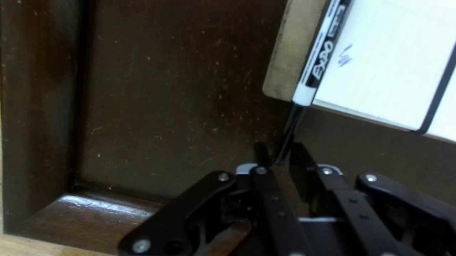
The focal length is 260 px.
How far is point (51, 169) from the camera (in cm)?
17.9
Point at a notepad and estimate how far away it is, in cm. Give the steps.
Position in the image: (393, 50)
Edge pixels: (340, 34), (442, 75)
Span in the image = sqrt((442 - 340)^2 + (75 - 34)^2) = 110 px
Physical span ≈ 6.6 cm
Depth = focal length * physical span / span in the image = 260 * 6.6 / 110 = 15.6 cm
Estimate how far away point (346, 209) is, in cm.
9.2
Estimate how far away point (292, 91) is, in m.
0.159
